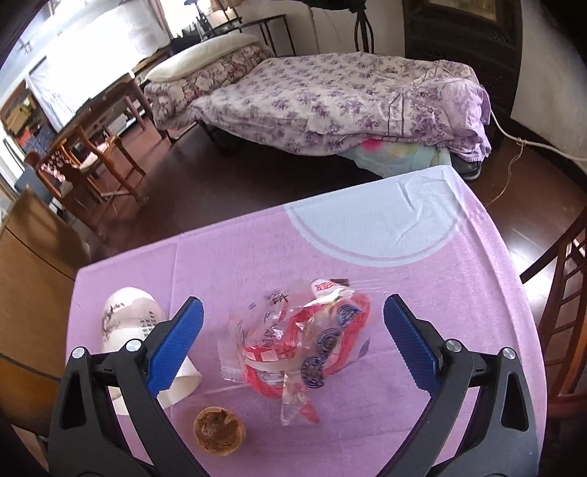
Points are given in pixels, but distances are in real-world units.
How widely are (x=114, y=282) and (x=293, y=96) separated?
675mm

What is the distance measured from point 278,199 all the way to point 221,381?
79.0cm

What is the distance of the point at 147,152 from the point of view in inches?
61.64

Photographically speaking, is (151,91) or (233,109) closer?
(233,109)

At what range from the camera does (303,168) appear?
930 mm

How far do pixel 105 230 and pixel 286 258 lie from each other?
1.602m

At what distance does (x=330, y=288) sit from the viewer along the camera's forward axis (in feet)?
0.316

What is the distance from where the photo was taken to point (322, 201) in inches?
6.80

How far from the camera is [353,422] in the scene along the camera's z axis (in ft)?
0.286

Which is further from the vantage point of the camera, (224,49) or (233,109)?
(224,49)

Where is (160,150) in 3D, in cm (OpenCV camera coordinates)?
(-106.0, -67.2, 147.6)

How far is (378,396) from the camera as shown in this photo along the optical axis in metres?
0.092

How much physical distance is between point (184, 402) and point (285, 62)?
55.94 inches

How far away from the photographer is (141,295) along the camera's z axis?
137mm

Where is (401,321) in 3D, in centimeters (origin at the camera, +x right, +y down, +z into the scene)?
(4.6, 3.7, 8.4)

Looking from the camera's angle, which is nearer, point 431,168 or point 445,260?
point 445,260

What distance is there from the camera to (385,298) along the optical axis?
0.122 m
